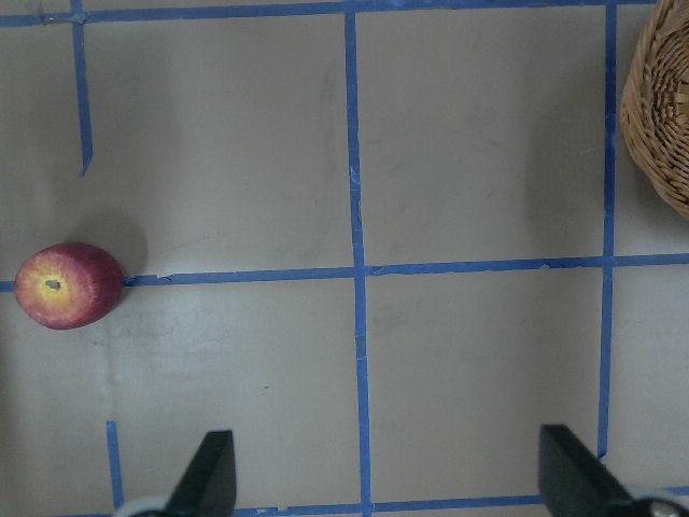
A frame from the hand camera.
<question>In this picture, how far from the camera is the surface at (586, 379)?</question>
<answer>48.6 centimetres</answer>
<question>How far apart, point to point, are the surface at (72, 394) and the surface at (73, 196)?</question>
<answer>19.0 centimetres</answer>
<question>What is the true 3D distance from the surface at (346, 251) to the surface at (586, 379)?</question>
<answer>26.7 centimetres</answer>
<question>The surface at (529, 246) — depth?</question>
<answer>46.9 centimetres</answer>
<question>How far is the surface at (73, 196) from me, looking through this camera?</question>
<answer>45.7 centimetres</answer>
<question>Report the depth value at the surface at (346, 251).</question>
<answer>46.7 centimetres</answer>
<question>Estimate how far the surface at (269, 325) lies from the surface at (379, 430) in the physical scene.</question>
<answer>14.9 centimetres</answer>
